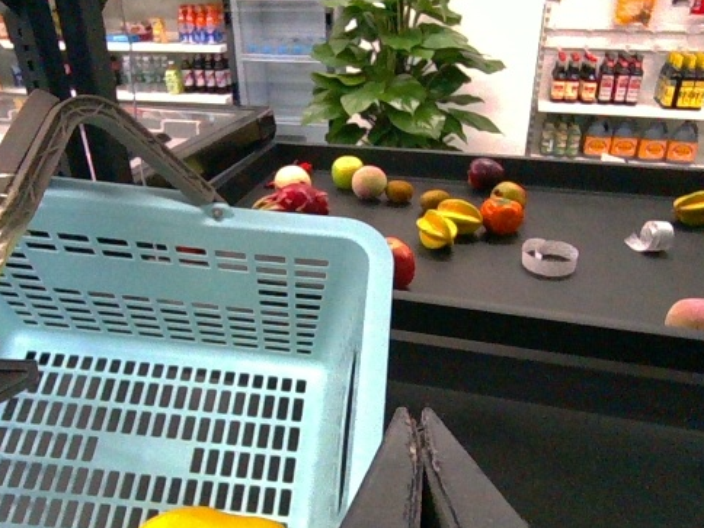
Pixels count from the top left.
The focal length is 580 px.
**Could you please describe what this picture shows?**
A light blue plastic basket stands in front of a dark display counter scattered with colorful fruit, with a leafy green plant and shelves of bottles in the background.

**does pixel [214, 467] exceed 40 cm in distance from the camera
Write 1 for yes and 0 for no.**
1

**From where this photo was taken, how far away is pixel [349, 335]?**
Depth: 46.5 cm.

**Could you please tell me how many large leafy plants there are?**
One

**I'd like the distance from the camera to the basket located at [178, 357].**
I'd say 55.5 cm.

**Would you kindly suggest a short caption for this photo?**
Shopping basket beside a fruit display

